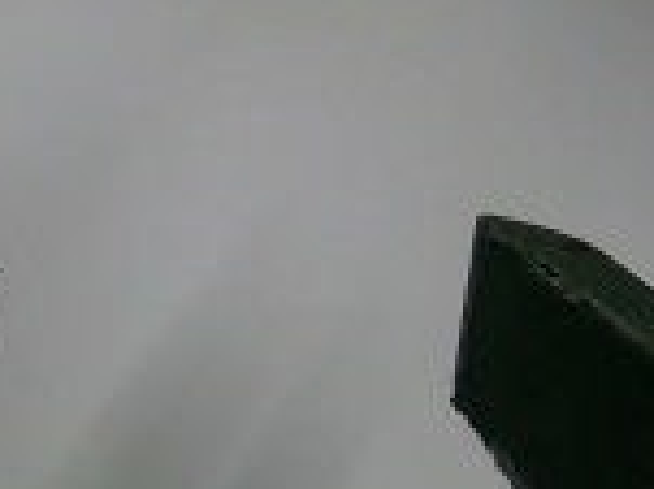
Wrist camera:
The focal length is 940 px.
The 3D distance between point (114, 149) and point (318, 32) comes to 69 mm.
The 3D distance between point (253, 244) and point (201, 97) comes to 43 mm.
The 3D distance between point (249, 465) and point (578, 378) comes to 110 mm.
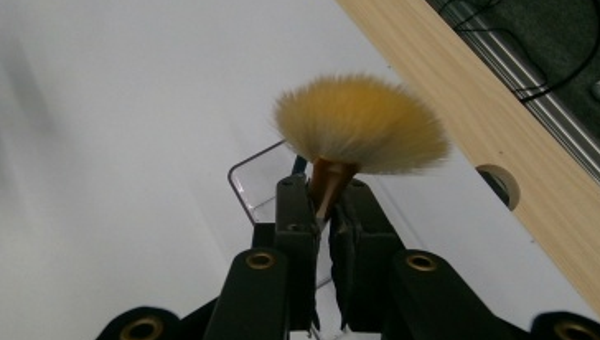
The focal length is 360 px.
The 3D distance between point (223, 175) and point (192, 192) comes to 31 mm.
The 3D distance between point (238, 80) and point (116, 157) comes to 137 mm.
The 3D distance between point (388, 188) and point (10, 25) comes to 435 mm.
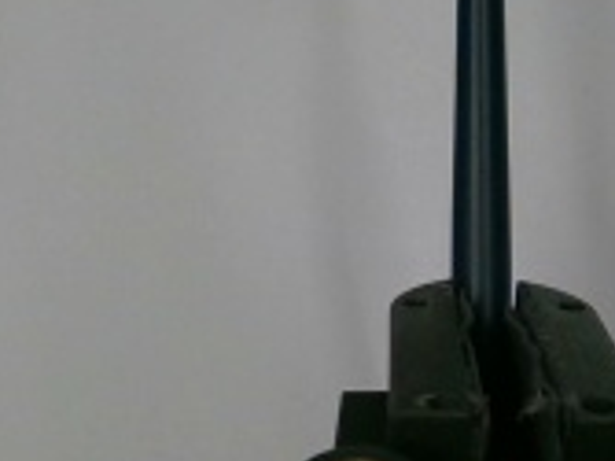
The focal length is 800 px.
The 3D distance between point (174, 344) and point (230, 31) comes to 85 mm.
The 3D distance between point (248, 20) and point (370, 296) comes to 84 mm.
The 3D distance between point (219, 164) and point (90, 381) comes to 62 mm.
